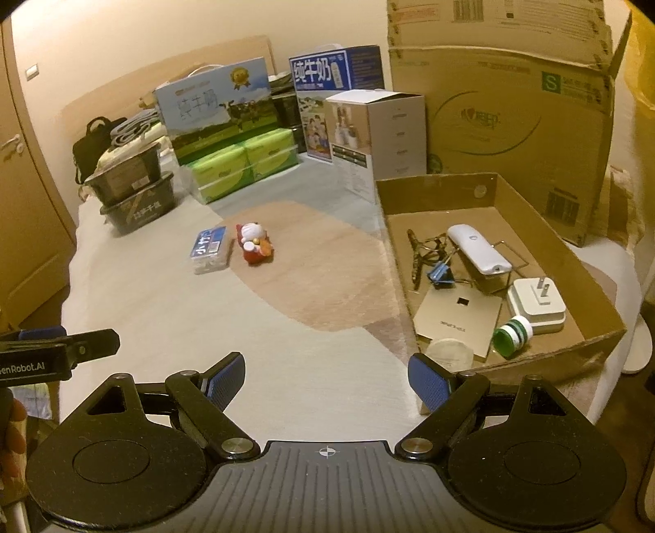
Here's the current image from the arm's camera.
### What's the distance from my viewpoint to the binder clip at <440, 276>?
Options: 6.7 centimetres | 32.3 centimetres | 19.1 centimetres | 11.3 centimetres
32.3 centimetres

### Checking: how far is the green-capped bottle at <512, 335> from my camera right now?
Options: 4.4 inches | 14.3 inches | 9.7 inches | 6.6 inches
9.7 inches

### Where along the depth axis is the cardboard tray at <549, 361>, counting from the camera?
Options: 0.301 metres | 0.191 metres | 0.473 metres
0.191 metres

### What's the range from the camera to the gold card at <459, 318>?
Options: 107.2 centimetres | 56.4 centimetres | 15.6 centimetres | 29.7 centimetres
29.7 centimetres

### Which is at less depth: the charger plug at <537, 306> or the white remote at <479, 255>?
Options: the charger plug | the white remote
the charger plug

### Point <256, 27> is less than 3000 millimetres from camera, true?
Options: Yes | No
Yes

